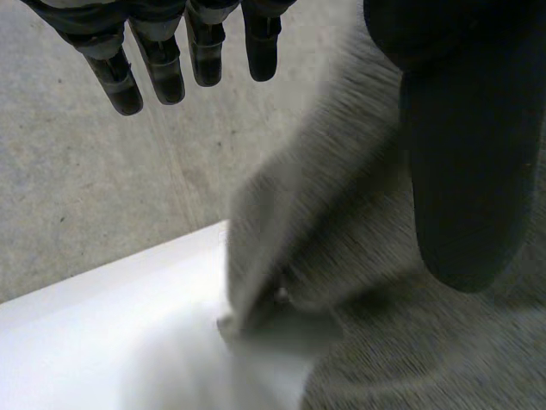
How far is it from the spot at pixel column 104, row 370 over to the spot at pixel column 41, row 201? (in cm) 37.9 cm.
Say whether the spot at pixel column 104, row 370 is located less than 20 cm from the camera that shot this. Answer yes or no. No.
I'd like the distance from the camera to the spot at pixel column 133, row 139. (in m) 0.614 m.
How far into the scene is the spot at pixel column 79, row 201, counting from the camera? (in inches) 23.0 in.
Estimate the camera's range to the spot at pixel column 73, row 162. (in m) 0.574 m.
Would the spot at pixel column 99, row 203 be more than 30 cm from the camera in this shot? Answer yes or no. Yes.
